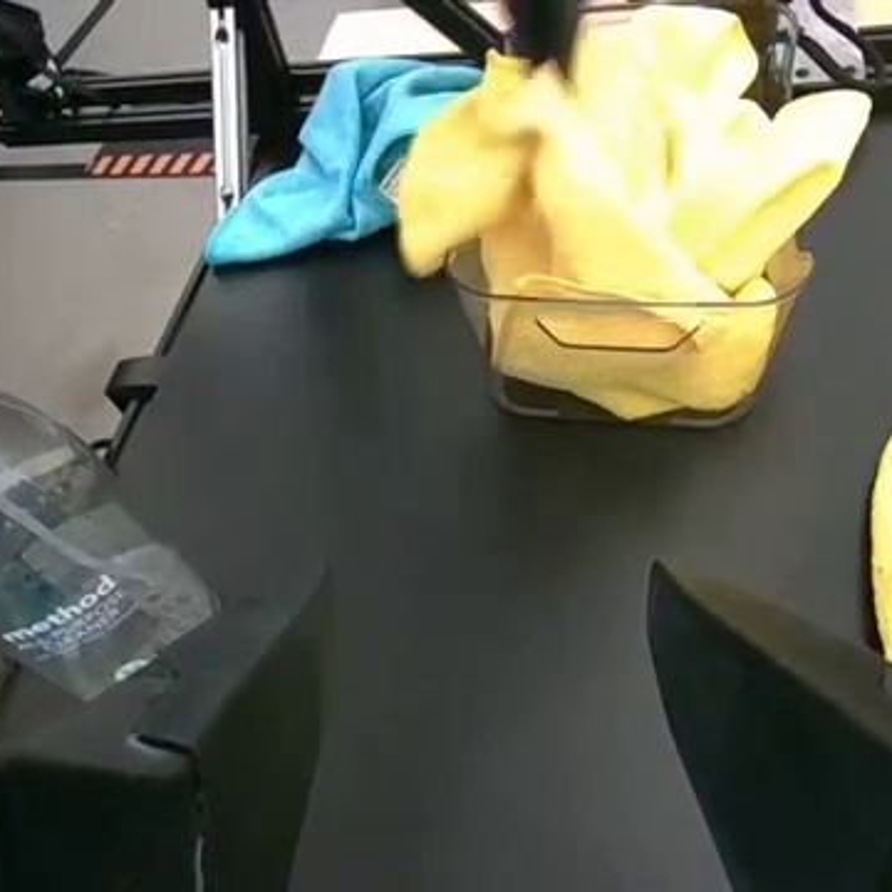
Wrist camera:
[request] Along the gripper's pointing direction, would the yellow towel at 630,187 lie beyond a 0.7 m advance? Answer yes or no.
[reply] No.
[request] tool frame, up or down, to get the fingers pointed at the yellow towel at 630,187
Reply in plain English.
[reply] To aim directly at the yellow towel at 630,187, the end effector must shift, in its own frame, up.
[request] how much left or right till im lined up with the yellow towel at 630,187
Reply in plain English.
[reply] Measured sideways from the fingers, the position of the yellow towel at 630,187 is 0.08 m to the right.
